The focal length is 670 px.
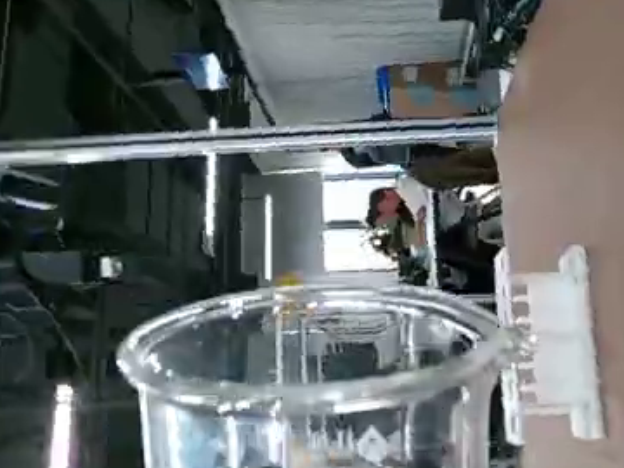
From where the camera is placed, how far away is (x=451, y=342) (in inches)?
5.02

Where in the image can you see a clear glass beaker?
(307,442)

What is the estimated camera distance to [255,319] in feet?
0.473

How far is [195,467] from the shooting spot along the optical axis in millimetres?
101

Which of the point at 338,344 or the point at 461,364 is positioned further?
the point at 338,344

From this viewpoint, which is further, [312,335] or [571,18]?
[571,18]

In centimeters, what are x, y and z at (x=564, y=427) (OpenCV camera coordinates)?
(34.4, 26.4, 88.7)

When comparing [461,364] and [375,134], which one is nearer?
[461,364]

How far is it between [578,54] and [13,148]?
1.140m

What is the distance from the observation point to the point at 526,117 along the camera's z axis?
1.036m

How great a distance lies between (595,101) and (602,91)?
0.022m

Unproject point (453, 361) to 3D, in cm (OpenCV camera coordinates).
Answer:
(2.2, 2.0, 10.2)

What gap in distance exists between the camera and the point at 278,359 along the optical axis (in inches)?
5.65

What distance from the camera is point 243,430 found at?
97 mm

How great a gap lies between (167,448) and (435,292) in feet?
0.199

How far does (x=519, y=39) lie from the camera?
1.035 meters

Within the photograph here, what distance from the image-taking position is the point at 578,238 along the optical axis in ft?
2.547

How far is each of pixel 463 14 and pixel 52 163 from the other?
2.892 ft
